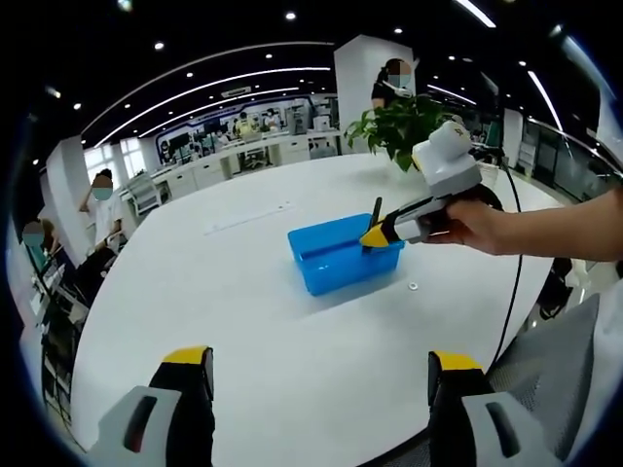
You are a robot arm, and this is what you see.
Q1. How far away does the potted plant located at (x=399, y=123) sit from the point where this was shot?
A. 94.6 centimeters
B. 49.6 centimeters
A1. B

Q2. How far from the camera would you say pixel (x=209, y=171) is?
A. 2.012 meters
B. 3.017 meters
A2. A

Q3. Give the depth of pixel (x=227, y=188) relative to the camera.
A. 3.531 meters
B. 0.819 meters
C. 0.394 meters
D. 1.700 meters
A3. B

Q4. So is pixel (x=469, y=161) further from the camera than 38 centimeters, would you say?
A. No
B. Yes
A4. A

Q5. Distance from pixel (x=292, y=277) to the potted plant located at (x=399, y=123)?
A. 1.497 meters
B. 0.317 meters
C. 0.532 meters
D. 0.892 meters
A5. C

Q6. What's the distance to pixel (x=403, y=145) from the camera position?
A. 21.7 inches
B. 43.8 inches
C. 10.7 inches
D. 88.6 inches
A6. A

